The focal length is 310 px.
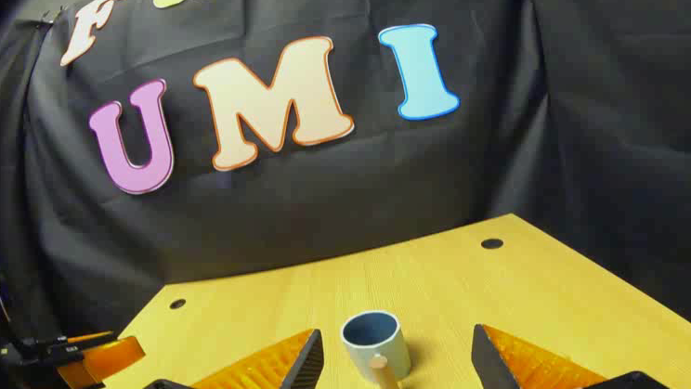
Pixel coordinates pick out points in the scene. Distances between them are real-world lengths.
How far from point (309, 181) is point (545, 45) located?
2.805 feet

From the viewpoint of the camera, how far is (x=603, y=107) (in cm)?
54.0

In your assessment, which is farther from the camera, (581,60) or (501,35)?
(501,35)

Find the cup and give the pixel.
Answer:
[375, 345]

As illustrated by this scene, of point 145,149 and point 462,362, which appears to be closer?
point 462,362

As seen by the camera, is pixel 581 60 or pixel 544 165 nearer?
pixel 581 60

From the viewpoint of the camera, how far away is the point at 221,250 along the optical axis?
2.513ft

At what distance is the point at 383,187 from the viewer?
750 millimetres

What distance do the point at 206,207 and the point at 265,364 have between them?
0.71m

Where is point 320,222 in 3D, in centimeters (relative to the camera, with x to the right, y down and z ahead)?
(-6.4, 8.0, 76.3)

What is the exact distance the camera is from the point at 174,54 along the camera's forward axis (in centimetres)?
62.4

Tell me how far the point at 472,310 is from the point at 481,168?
48.4 cm

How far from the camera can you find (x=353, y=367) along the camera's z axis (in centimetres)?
37.4

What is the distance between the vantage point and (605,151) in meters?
0.57

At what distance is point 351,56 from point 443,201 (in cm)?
49.8

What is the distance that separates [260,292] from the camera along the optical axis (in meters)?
0.66

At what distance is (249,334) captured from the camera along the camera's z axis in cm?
50.5

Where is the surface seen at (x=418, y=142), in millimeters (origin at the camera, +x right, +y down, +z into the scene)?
(182, -151, 731)
